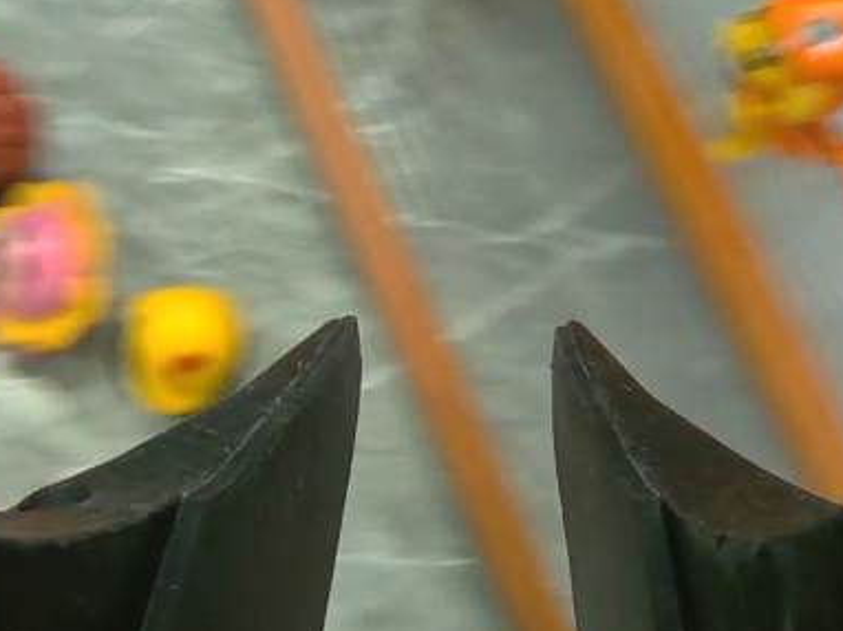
Check whether the yellow toy at 188,336 lies right of the TCP.
No.
Advance the TCP 1.3 in along its approach direction: would it remain short of the yellow toy at 188,336?
Yes.
